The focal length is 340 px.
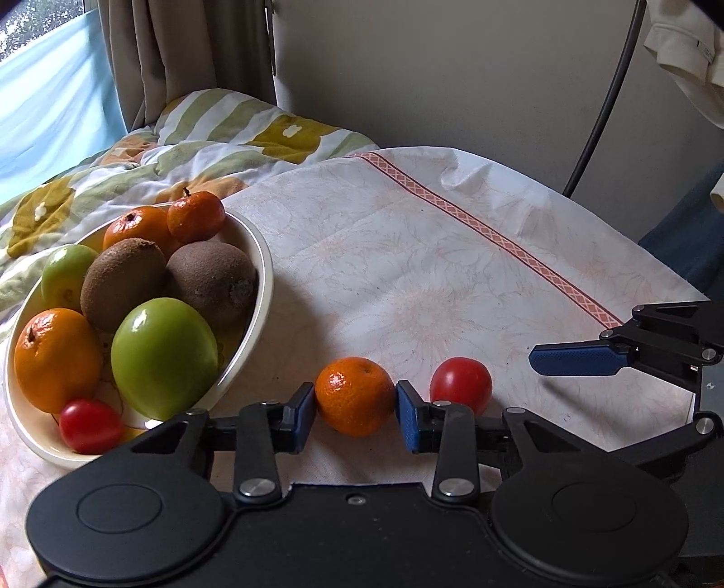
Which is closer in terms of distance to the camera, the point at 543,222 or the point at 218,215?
the point at 218,215

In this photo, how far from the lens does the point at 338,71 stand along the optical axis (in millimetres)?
874

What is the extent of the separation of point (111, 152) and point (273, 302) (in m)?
1.017

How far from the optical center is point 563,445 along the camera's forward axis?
0.075 metres

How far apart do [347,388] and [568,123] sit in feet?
2.391

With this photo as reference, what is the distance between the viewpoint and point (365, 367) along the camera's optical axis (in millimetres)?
141

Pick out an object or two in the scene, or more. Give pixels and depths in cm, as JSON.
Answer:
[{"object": "mandarin", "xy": [355, 396], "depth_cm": 13.2}]

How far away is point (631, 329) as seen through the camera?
0.127 meters

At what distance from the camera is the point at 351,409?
132 millimetres

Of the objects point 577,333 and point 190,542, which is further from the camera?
point 577,333

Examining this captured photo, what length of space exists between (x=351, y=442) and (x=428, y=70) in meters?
0.877

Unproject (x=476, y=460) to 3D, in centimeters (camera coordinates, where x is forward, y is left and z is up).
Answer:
(7.1, -2.8, -3.5)

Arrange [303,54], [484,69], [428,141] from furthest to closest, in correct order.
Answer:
[303,54], [428,141], [484,69]

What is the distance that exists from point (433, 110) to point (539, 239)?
68.6 cm

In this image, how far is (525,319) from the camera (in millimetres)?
209

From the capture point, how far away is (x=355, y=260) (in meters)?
0.236

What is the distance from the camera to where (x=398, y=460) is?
15.0 centimetres

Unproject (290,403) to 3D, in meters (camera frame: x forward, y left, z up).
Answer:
(0.120, 0.025, -0.033)
